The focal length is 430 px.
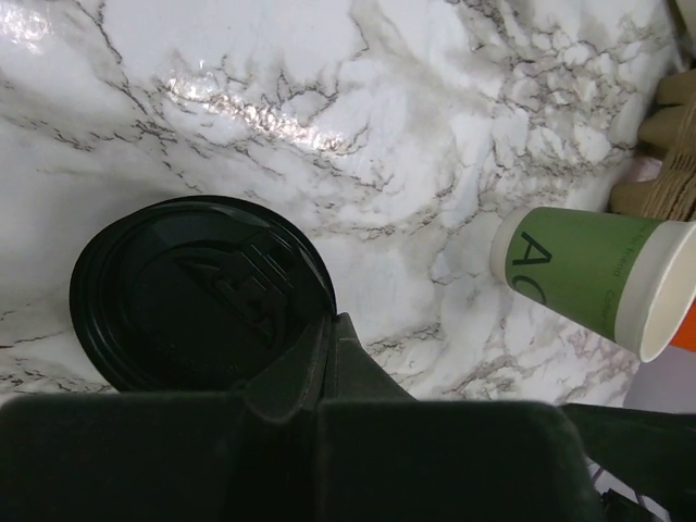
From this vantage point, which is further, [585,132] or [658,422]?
[585,132]

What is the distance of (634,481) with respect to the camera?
0.173 meters

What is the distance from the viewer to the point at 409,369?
29.8 cm

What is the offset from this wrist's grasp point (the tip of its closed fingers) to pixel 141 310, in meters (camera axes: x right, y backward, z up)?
(-0.073, -0.011, 0.002)

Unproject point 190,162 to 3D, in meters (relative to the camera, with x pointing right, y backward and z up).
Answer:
(-0.062, -0.165, 0.040)

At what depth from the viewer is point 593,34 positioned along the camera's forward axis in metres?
0.309

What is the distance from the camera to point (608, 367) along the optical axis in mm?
587

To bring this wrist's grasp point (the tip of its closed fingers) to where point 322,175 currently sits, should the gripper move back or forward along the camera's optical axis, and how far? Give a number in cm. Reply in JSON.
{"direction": "forward", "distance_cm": 5.5}

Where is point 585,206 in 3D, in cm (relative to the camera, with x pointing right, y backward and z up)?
(21.5, -38.8, 5.5)

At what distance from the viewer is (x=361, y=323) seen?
25.3cm

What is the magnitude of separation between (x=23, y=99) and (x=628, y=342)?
29.7 cm

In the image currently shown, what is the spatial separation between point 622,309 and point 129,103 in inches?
10.17

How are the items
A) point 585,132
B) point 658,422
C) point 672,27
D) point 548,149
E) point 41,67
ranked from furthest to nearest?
point 672,27, point 585,132, point 548,149, point 658,422, point 41,67

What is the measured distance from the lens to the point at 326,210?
0.697 ft

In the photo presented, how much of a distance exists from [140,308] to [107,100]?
2.92 inches

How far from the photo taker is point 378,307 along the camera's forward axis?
258mm

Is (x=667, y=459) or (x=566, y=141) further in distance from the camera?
(x=566, y=141)

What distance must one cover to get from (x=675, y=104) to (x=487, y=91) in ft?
0.852

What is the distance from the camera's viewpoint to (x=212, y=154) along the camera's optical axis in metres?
0.169

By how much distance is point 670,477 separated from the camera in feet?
0.541

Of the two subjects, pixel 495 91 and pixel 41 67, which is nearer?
pixel 41 67

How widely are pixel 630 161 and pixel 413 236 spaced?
30.0cm

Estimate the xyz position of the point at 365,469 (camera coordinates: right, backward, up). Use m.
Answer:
(0.001, -0.030, -0.015)

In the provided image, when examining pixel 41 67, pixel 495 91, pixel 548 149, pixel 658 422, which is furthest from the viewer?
pixel 548 149

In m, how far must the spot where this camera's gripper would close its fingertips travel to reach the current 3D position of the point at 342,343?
0.040

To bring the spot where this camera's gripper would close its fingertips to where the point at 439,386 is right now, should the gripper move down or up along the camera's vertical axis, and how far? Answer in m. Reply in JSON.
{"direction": "down", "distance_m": 0.075}
